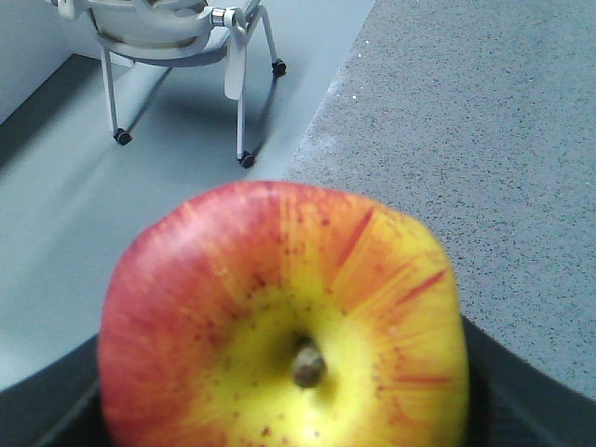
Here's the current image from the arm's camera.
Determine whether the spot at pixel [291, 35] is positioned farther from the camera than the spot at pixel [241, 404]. Yes.
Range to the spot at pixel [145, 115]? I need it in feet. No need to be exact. 6ft.
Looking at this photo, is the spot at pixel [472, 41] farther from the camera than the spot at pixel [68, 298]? No.
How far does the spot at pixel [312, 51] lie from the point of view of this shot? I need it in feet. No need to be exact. 7ft.
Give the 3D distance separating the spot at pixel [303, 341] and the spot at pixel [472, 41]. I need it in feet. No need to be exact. 2ft.
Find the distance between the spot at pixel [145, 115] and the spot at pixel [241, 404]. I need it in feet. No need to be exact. 6ft.
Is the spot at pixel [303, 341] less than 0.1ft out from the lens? No.
